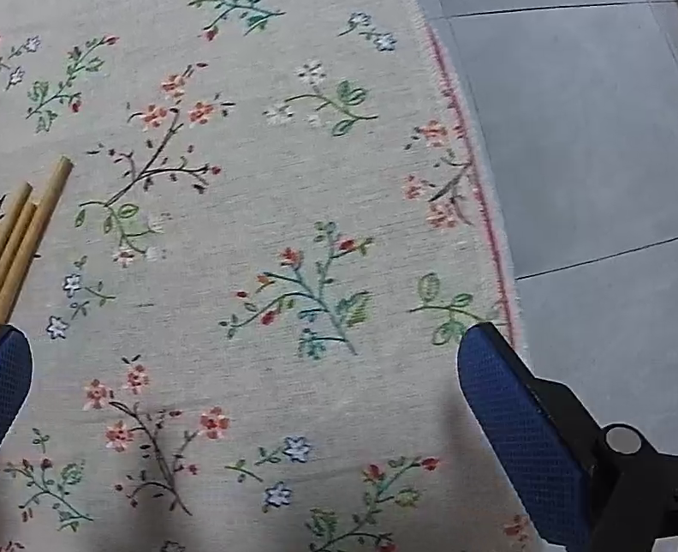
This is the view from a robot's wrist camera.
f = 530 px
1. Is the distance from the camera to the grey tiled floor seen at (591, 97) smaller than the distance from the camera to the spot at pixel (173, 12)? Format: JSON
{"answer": false}
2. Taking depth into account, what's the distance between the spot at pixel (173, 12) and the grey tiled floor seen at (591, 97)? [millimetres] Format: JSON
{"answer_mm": 488}
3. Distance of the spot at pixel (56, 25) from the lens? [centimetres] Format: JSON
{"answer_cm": 20.2}
